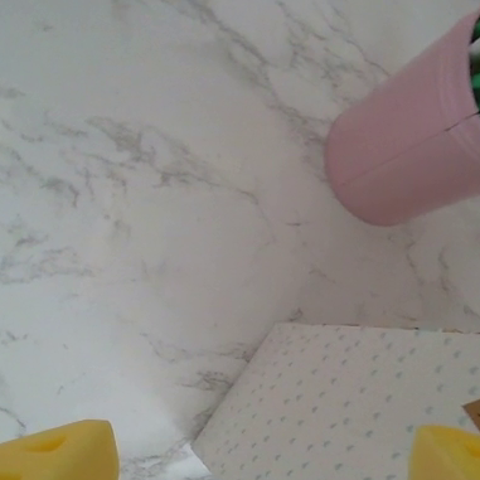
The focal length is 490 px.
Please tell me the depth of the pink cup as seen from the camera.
30.7 centimeters
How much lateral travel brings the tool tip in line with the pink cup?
right 8.9 centimeters
